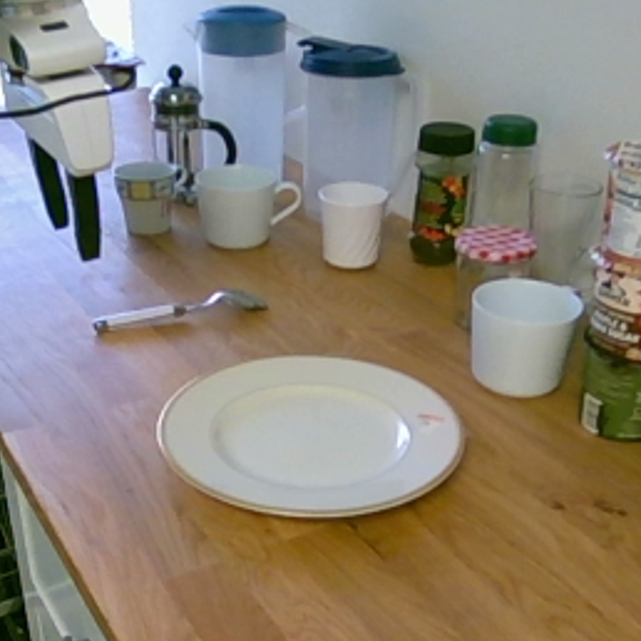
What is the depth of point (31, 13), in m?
0.76
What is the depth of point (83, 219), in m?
0.86
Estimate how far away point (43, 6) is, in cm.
76.2
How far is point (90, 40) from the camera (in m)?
0.75
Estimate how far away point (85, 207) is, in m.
0.85
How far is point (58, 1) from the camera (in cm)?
76.6
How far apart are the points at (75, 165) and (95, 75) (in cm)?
7.1
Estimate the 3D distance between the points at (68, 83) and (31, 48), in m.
0.04
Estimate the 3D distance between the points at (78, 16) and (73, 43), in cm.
4.2
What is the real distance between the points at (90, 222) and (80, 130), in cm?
10.6
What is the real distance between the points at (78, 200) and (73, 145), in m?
0.07
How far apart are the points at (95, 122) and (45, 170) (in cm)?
15.9
